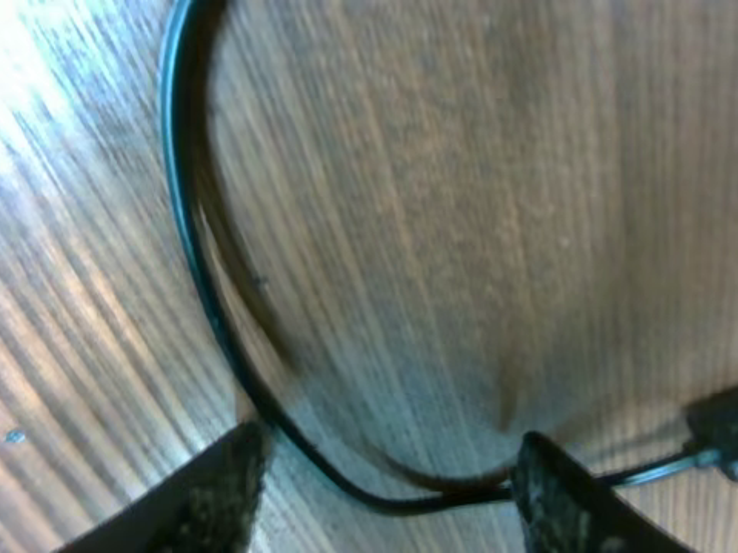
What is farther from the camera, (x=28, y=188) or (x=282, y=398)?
(x=282, y=398)

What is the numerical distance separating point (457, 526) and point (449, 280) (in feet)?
0.23

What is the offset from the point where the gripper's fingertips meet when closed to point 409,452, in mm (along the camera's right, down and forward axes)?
(5, 3, 9)

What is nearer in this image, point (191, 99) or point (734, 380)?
point (191, 99)

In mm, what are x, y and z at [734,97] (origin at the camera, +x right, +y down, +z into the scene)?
(56, -28, 73)

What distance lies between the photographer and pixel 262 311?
0.09 metres

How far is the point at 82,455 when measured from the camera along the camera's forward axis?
0.326 feet

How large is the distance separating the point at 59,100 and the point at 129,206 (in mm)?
16

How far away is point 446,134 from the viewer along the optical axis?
7.4 centimetres

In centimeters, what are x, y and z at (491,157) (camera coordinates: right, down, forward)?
(1.9, -1.8, 7.6)

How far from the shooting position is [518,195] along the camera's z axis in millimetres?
79

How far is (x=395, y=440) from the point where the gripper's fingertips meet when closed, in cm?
0.8

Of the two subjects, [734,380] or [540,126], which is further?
[734,380]

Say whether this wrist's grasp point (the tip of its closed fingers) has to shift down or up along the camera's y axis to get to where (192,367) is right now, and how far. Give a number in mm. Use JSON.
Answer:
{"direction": "up", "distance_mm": 18}

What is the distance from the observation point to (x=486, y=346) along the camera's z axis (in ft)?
0.30

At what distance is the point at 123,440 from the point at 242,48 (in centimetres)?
7.6

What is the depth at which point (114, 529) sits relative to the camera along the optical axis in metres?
0.07

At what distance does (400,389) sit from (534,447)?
27mm

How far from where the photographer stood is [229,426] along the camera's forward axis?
0.321 ft

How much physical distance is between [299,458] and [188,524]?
27 millimetres

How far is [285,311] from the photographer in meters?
0.09

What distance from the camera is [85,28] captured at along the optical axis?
0.209ft

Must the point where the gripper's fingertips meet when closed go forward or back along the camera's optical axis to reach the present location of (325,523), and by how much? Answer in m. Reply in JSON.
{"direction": "forward", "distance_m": 0.020}

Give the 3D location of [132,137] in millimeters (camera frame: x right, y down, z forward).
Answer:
(-33, -19, 71)

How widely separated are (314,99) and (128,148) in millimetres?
27
